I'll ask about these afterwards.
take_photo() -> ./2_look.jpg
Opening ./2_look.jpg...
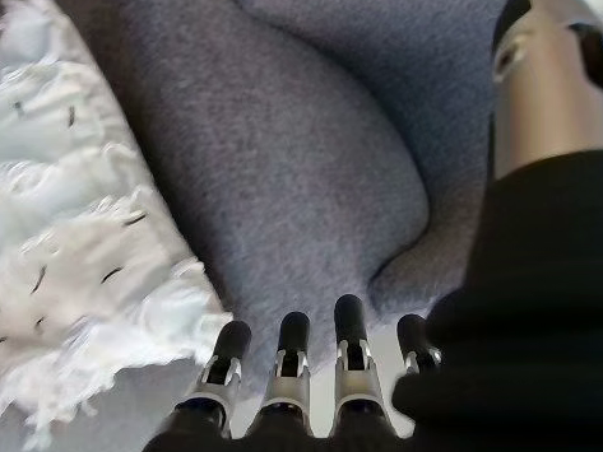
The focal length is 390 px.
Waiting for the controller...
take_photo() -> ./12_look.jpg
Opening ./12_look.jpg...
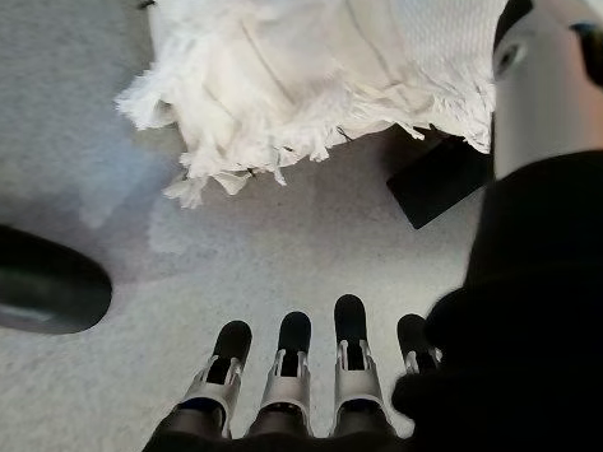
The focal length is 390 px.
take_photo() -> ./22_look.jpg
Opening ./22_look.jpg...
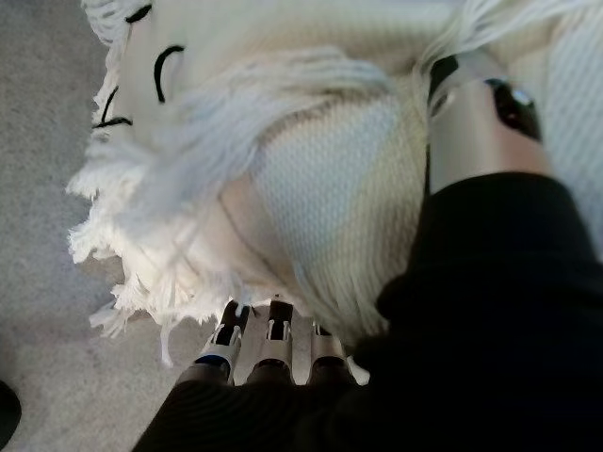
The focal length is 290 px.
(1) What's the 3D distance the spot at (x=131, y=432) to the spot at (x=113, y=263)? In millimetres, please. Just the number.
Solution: 165
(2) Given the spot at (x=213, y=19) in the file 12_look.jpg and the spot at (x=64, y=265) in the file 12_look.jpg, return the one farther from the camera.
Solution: spot at (x=64, y=265) in the file 12_look.jpg
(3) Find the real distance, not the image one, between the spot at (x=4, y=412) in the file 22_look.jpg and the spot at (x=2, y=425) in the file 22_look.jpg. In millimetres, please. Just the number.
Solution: 10
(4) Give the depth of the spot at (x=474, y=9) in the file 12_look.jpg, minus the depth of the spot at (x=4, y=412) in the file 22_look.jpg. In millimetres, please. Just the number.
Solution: -102
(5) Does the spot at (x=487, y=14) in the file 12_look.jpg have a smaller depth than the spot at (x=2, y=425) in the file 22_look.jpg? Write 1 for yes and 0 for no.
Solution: 1
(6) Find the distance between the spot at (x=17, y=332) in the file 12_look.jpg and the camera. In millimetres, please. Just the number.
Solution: 315
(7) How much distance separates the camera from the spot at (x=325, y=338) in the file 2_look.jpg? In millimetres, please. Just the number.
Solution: 465
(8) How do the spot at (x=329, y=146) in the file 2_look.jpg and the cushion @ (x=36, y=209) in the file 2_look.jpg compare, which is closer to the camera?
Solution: cushion @ (x=36, y=209) in the file 2_look.jpg
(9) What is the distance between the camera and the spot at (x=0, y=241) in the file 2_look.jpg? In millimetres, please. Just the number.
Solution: 398
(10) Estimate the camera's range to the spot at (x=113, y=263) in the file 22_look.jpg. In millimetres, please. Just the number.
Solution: 294
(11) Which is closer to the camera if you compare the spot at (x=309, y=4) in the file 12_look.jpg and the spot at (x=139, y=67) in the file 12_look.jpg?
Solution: spot at (x=309, y=4) in the file 12_look.jpg
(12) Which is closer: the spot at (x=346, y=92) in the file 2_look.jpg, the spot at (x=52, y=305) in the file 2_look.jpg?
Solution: spot at (x=52, y=305) in the file 2_look.jpg
